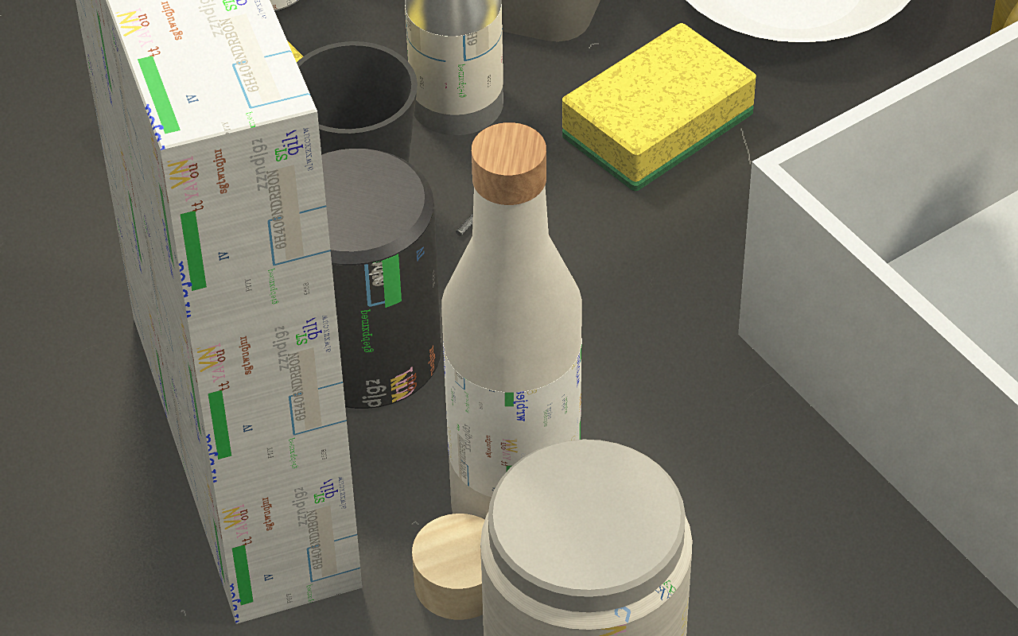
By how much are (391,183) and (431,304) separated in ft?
0.212

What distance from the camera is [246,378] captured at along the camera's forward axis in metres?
1.053

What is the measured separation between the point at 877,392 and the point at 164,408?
34.0cm

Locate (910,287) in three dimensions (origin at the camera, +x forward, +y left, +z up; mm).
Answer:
(1140, -176, 13)

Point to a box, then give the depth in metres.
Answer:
(232, 282), 1.010 metres

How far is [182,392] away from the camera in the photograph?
1126 mm

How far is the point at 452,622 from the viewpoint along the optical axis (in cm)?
117.0

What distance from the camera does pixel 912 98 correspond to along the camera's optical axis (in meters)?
1.224

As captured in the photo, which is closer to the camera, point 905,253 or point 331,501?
point 331,501

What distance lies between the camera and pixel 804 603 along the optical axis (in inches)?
46.23

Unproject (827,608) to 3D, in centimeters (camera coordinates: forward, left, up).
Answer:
(117.2, -14.3, -13.1)

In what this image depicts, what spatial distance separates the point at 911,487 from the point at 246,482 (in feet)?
1.033

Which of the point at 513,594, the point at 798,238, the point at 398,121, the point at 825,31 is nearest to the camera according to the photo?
the point at 513,594

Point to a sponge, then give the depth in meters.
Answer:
[658,106], 1.348 meters

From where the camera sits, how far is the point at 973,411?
1127 mm

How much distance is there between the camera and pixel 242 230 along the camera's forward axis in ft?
3.250

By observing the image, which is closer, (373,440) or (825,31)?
(373,440)

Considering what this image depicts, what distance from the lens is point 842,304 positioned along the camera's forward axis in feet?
3.875

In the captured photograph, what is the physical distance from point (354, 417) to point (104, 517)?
128 mm
